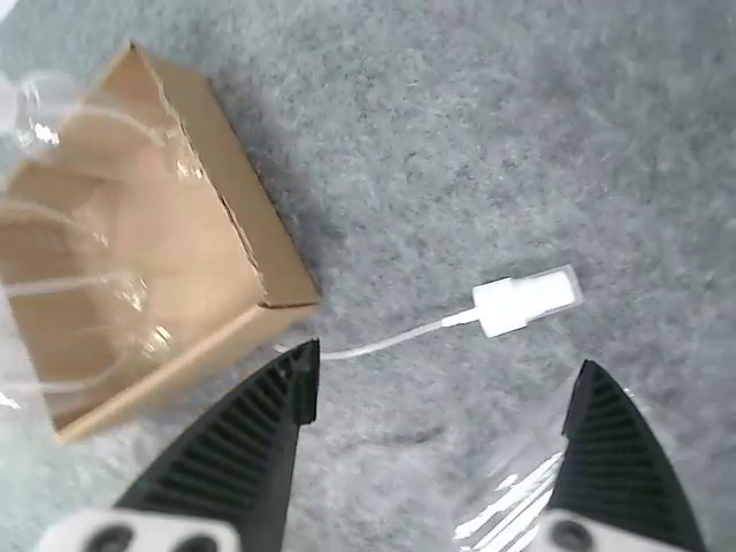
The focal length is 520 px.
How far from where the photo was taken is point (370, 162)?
0.308 metres

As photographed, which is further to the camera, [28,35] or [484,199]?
[28,35]

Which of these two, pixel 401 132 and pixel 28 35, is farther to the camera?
pixel 28 35

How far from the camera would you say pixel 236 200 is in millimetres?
301

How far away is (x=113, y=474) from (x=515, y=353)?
31.5cm

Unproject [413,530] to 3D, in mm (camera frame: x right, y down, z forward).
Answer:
(19, 141, 290)

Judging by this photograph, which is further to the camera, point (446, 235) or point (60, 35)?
point (60, 35)

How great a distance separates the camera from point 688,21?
0.245 meters

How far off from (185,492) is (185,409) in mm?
300

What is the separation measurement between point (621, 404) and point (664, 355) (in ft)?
0.541

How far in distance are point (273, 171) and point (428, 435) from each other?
0.620 feet

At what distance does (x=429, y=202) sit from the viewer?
29.4 cm

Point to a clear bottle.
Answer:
(512, 497)

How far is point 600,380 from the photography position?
0.377ft

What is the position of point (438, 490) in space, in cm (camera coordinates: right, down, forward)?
(3.3, 11.7, 28.5)

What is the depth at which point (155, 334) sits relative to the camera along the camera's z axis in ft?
1.246

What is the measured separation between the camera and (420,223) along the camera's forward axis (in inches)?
11.65

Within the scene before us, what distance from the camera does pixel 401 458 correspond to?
11.59 inches
